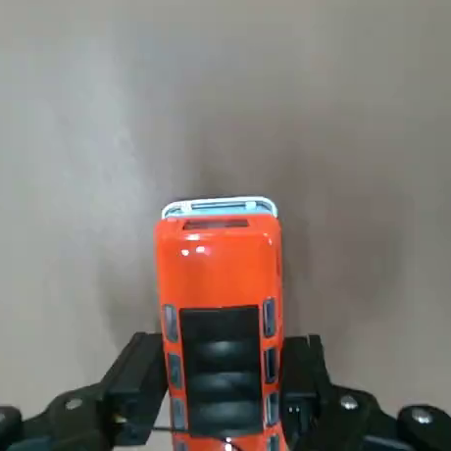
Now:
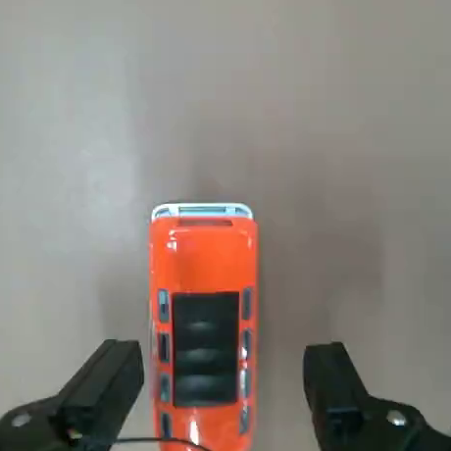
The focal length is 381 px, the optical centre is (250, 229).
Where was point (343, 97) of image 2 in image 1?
[391, 150]
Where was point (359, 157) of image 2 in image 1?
[412, 215]
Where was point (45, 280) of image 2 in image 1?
[80, 377]
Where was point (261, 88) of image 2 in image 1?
[297, 150]
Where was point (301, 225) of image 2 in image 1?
[350, 295]
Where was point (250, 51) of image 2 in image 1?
[282, 110]
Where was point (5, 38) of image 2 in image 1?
[12, 127]
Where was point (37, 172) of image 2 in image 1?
[60, 266]
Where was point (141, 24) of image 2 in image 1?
[158, 93]
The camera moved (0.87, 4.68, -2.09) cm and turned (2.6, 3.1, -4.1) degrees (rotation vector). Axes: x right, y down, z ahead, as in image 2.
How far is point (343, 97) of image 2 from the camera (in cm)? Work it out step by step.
Same point in image 1: (391, 150)
Lens distortion: small
With the camera's turn undone = (391, 150) rotated by (-2.6, -3.1, 4.1) degrees = (372, 178)
Disparity in y = 178 - 97 = 81 px
Pixels from centre = 178 - 229 = -51 px
Depth = (focal length * move down - pixels from centre * move ahead) / disparity = (381 * 4.68 - (-51) * (-2.09)) / 81 = (1783.08 - 106.59) / 81 = 1676.49 / 81 = 20.7 cm
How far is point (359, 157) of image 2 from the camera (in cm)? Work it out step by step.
Same point in image 1: (412, 215)
Lens distortion: small
With the camera's turn undone = (412, 215) rotated by (-2.6, -3.1, 4.1) degrees = (388, 243)
Disparity in y = 243 - 157 = 86 px
Pixels from centre = 243 - 229 = 14 px
Depth = (focal length * move down - pixels from centre * move ahead) / disparity = (381 * 4.68 - 14 * (-2.09)) / 86 = (1783.08 - (-29.26)) / 86 = 1812.34 / 86 = 21.1 cm
